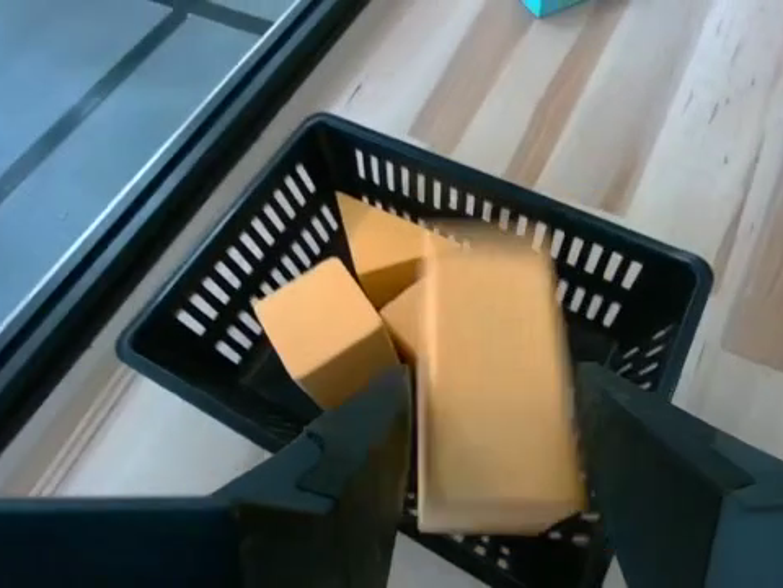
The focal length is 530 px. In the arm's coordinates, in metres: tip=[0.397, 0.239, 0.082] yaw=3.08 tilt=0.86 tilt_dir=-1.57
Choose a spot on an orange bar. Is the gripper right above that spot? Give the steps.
Orange bar: pixel (486, 392)
Spot straight below the gripper: (499, 391)
Gap right in the image ≈ -0.003 m
Gap up in the image ≈ 0.000 m
Image right, in the arm's axes = (cos(yaw), sin(yaw)) = (cos(3.08), sin(3.08)) = (-0.998, 0.062)
Image up, in the arm's axes = (-sin(yaw), cos(yaw)) = (-0.062, -0.998)
Move = gap right × image right + gap up × image up = -0.003 × (-0.998, 0.062) + 0.000 × (-0.062, -0.998) = (0.003, 0.000) m
Goal = tip + move = (0.397, 0.239) + (0.003, 0.000) = (0.400, 0.239) m
Length of the move = √(0.003² + 0.000²) = 0.003 m
Lined up (within 0.02 m)? 0.003 < 0.02, so yes
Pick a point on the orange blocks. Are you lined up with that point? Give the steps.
Orange blocks: pixel (322, 320)
Spot straight below the gripper: (499, 391)
Gap right in the image ≈ -0.050 m
Gap up in the image ≈ 0.033 m
Image right, in the arm's axes = (cos(yaw), sin(yaw)) = (cos(3.08), sin(3.08)) = (-0.998, 0.062)
Image up, in the arm's axes = (-sin(yaw), cos(yaw)) = (-0.062, -0.998)
Move = gap right × image right + gap up × image up = -0.050 × (-0.998, 0.062) + 0.033 × (-0.062, -0.998) = (0.048, -0.036) m
Goal = tip + move = (0.397, 0.239) + (0.048, -0.036) = (0.445, 0.203) m
Length of the move = √(0.048² + (-0.036)²) = 0.060 m
Lined up (within 0.02 m)? 0.060 ≥ 0.02, so no
